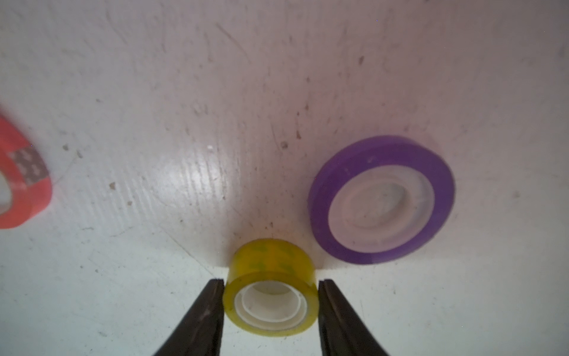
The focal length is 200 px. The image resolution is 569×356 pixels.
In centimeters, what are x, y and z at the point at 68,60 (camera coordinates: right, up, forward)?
(-6.7, 3.5, 6.4)

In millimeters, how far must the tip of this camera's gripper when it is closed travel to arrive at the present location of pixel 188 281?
55

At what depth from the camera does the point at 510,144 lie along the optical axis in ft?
0.240

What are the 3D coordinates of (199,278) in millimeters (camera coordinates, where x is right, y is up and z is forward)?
(-44, -53, 112)

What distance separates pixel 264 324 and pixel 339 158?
8.3 centimetres

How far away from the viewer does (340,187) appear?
7.5 centimetres

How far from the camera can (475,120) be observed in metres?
0.070

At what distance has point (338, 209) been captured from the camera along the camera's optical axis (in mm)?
84

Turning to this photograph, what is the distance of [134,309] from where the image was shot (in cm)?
12.8

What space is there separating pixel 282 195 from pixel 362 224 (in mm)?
38

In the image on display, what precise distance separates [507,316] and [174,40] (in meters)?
0.217

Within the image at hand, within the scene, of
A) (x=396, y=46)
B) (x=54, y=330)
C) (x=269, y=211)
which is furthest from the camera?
(x=54, y=330)

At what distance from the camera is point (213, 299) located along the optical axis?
0.080 metres

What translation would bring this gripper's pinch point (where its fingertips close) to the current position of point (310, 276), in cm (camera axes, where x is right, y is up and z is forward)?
(1.4, 0.9, -0.5)

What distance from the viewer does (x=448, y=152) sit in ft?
0.247

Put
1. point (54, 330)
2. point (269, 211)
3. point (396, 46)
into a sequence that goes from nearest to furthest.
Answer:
point (396, 46) < point (269, 211) < point (54, 330)

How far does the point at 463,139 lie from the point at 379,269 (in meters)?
0.068

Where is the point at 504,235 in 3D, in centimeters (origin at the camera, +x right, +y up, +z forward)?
(10.6, -2.5, 9.3)

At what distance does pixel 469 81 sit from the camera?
64 millimetres

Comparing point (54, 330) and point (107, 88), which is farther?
point (54, 330)

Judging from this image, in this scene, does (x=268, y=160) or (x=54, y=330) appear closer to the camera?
(x=268, y=160)

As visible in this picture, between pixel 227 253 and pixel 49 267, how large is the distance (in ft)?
0.337

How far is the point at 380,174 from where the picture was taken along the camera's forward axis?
3.11 inches

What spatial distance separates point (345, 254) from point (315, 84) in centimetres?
6.9

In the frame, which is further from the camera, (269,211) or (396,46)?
(269,211)

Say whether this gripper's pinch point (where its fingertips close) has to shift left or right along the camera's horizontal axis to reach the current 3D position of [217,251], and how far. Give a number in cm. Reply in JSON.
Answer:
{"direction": "left", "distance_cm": 3.1}

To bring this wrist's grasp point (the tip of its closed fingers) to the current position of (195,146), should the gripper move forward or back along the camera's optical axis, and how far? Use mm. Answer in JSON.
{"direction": "back", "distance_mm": 19}
